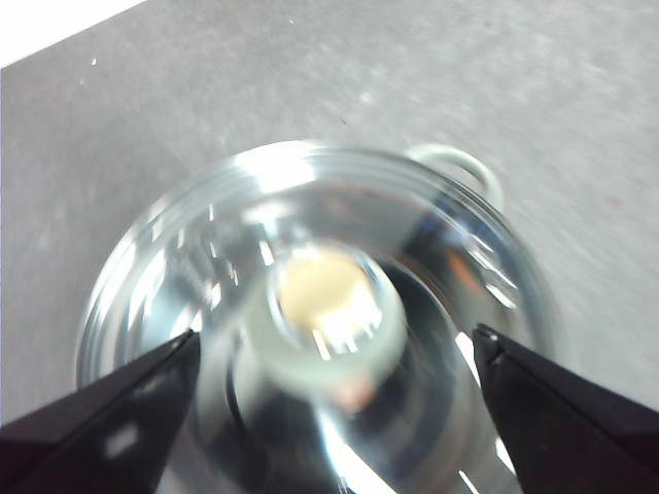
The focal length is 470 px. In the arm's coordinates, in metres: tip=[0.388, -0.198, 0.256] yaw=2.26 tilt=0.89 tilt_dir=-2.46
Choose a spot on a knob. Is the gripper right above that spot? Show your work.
Knob: pixel (331, 311)
Where the gripper would land: (337, 400)
Offset right in the picture: about -0.002 m
Offset up in the picture: about 0.028 m
Picture right, in the arm's axes = (cos(yaw), sin(yaw)) = (cos(2.26), sin(2.26)) = (-0.636, 0.772)
Picture up, in the arm's axes = (-sin(yaw), cos(yaw)) = (-0.772, -0.636)
Move = offset right * picture right + offset up * picture up = -0.002 * (-0.636, 0.772) + 0.028 * (-0.772, -0.636) = (-0.020, -0.019) m
New position = tip + move = (0.388, -0.198) + (-0.020, -0.019) = (0.368, -0.217) m
Distance to move = sqrt((-0.020)^2 + (-0.019)^2) = 0.028 m
Lined up (within 0.02 m)? 0.028 >= 0.02, so no
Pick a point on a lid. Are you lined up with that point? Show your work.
Lid: pixel (309, 318)
Where the gripper would land: (337, 400)
Offset right in the picture: about -0.011 m
Offset up in the picture: about 0.025 m
Picture right, in the arm's axes = (cos(yaw), sin(yaw)) = (cos(2.26), sin(2.26)) = (-0.636, 0.772)
Picture up, in the arm's axes = (-sin(yaw), cos(yaw)) = (-0.772, -0.636)
Move = offset right * picture right + offset up * picture up = -0.011 * (-0.636, 0.772) + 0.025 * (-0.772, -0.636) = (-0.012, -0.024) m
New position = tip + move = (0.388, -0.198) + (-0.012, -0.024) = (0.376, -0.222) m
Distance to move = sqrt((-0.012)^2 + (-0.024)^2) = 0.027 m
Lined up (within 0.02 m)? 0.027 >= 0.02, so no
